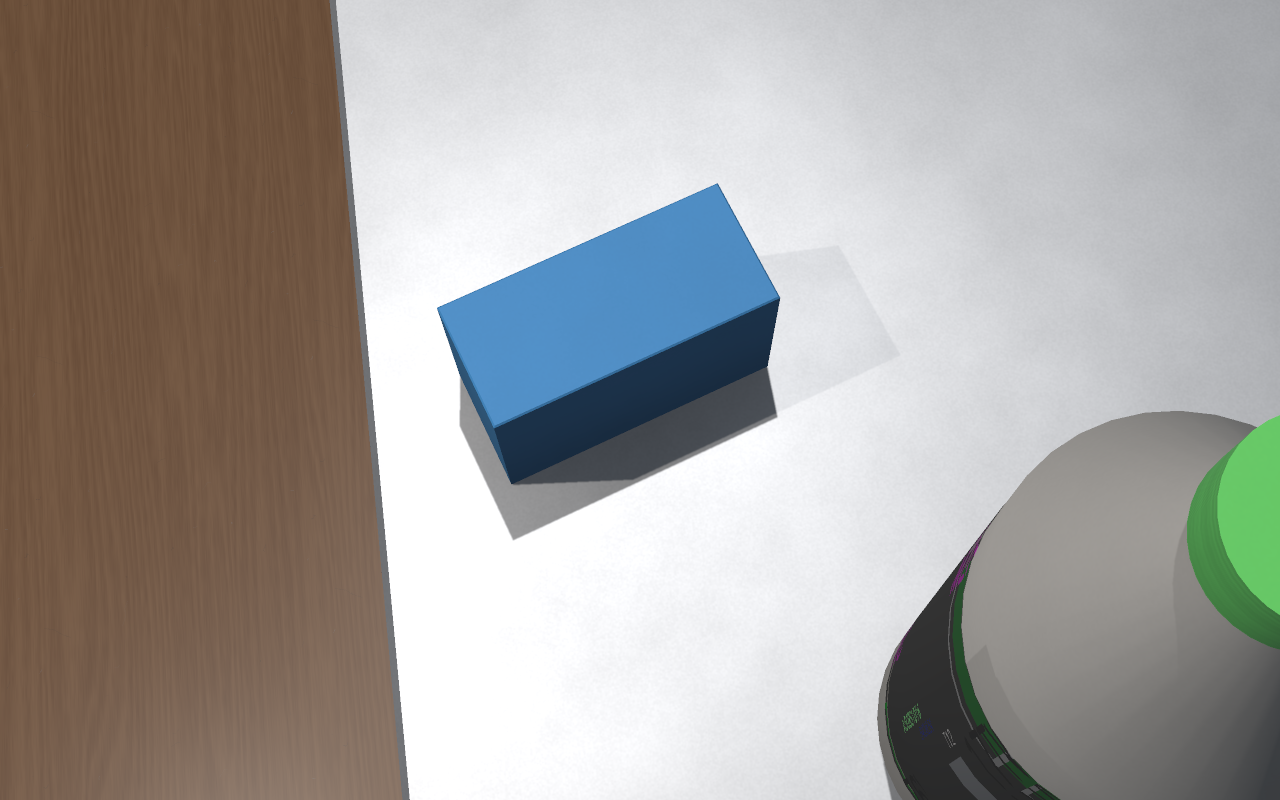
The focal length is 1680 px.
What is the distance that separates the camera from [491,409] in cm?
37.6

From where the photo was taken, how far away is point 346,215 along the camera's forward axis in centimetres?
111.6

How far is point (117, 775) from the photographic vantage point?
1.003m

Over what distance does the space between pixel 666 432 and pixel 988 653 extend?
0.165m

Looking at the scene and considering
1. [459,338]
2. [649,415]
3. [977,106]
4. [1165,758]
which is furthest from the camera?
[977,106]

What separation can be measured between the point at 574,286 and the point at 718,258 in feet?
0.111

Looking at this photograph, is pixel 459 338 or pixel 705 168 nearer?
pixel 459 338

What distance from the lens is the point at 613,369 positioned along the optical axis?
0.378m

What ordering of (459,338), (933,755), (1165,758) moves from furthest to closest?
(459,338)
(933,755)
(1165,758)

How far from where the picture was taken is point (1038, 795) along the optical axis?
28.8 centimetres

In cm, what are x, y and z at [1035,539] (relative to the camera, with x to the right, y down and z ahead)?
(6.2, 2.2, 26.4)

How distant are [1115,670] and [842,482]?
0.174 metres

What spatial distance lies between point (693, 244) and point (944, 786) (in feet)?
0.436

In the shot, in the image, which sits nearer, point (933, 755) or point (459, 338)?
point (933, 755)

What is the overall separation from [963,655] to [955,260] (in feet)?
0.563

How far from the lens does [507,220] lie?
44.2 cm

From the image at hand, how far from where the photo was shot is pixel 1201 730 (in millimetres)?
244

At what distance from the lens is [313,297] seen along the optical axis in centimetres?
109.8

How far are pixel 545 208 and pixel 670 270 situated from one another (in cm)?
6.9

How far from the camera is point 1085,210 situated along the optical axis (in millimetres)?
442

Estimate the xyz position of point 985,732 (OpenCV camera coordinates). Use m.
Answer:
(0.059, 0.057, 0.289)

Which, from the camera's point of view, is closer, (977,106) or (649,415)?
(649,415)

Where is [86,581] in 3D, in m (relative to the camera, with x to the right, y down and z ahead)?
(-0.342, 0.112, 1.040)
